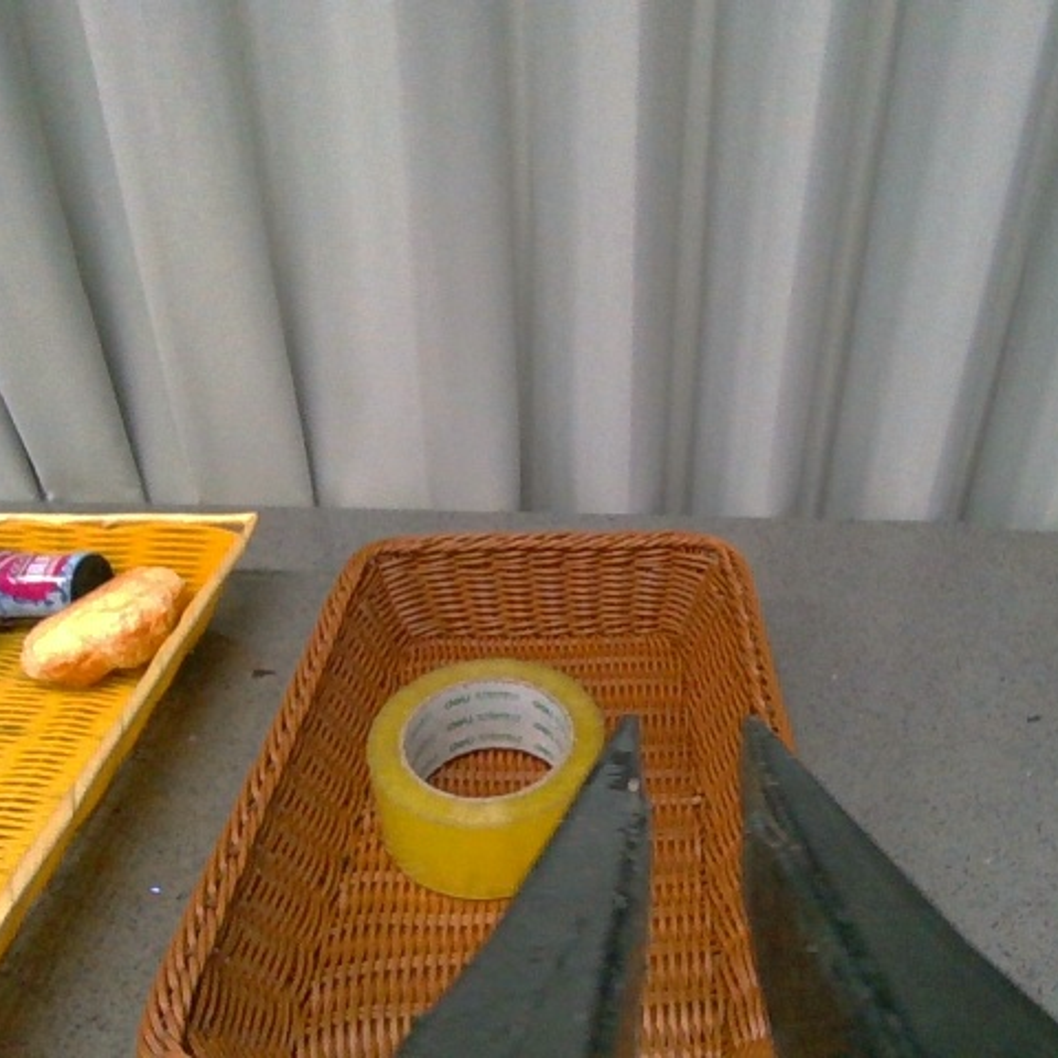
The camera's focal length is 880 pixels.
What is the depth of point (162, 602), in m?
0.519
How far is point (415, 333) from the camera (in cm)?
64.5
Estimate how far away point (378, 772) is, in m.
0.382
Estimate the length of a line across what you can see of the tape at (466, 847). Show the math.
True size ≈ 11.3 cm
Opposite edges: (405, 872), (530, 664)
Size in the image = √((530 - 405)² + (872 - 664)²) = 243 px
